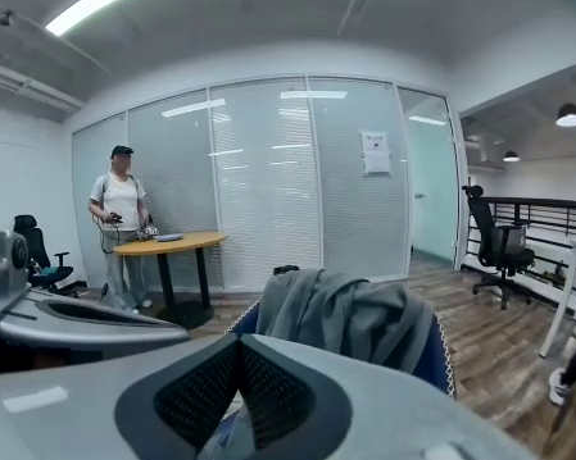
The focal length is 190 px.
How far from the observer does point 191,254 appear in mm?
1965

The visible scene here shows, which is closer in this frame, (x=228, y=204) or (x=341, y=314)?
(x=341, y=314)

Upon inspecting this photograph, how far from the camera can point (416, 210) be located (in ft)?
8.880

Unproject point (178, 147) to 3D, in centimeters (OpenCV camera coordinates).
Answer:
(-115.6, -93.3, 182.2)

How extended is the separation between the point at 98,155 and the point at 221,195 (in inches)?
71.96

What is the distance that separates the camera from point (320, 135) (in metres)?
1.988

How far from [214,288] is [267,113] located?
203.8 cm

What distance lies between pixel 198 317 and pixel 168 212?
120.6 cm

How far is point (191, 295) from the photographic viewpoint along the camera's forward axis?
6.371 ft

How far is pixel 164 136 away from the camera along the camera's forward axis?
1.782 meters

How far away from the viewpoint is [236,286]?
2.073 metres

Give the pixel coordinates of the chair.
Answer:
(435, 359)

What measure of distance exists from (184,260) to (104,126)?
2119mm

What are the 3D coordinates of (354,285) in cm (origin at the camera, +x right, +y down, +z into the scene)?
(10.2, 8.1, 28.8)

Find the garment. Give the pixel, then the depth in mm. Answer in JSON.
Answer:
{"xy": [348, 313], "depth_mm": 265}

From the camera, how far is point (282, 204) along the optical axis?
2023 millimetres

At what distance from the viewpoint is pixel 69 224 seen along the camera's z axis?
1.615 metres

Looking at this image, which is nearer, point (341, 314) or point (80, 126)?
point (341, 314)
